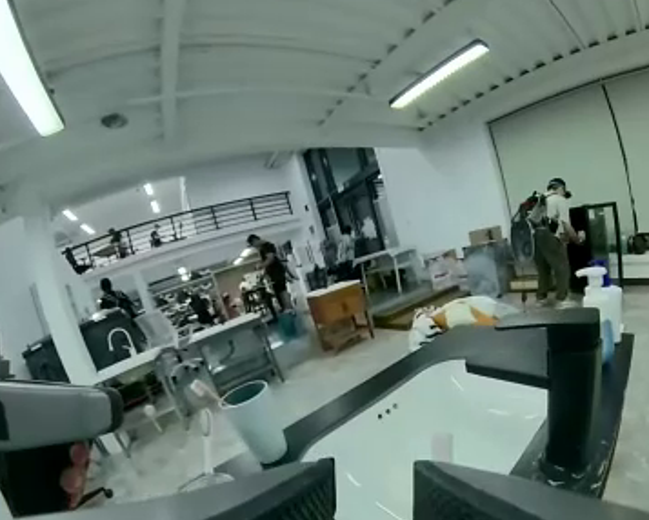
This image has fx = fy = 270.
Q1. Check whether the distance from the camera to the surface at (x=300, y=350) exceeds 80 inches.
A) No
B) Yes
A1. B) Yes

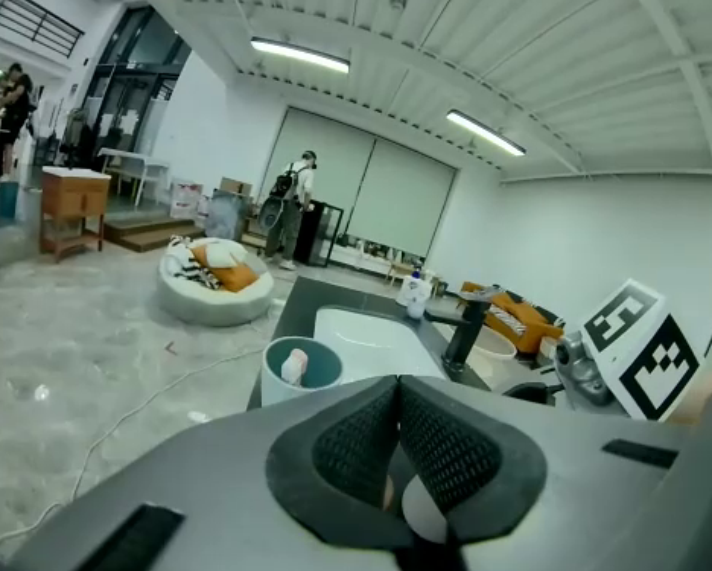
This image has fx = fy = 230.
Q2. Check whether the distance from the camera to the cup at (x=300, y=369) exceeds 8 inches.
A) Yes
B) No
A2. B) No

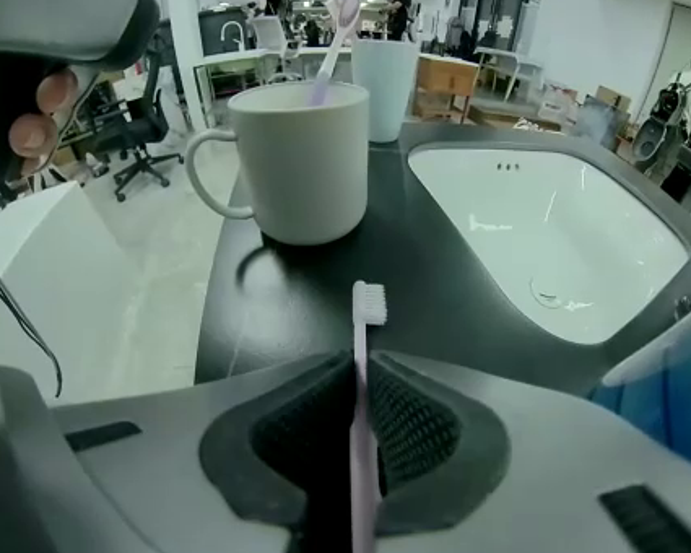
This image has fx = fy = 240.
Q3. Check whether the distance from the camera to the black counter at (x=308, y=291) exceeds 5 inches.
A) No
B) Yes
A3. B) Yes

